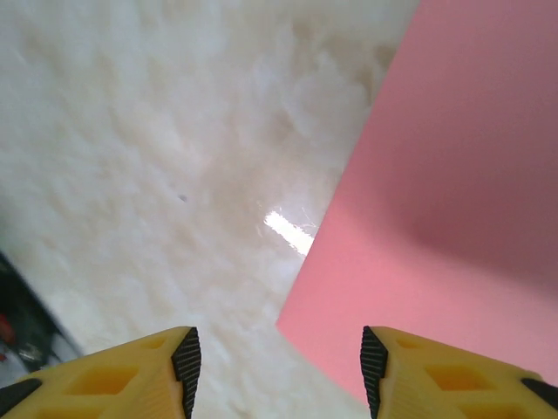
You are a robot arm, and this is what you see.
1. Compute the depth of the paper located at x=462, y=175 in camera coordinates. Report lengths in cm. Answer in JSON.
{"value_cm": 11.8}
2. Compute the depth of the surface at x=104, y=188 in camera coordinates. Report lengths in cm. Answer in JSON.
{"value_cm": 22.1}
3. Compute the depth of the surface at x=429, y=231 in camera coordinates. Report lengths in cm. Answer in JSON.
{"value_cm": 12.7}
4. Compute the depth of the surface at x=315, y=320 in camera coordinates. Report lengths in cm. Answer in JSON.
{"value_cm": 15.9}
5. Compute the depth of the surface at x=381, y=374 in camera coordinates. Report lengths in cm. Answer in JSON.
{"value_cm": 7.7}
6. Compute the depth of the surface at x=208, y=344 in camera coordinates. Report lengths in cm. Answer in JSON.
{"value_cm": 19.9}
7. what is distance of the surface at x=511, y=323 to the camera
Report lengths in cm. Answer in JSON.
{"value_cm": 11.9}
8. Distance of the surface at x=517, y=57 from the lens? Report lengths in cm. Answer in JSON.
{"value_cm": 10.5}
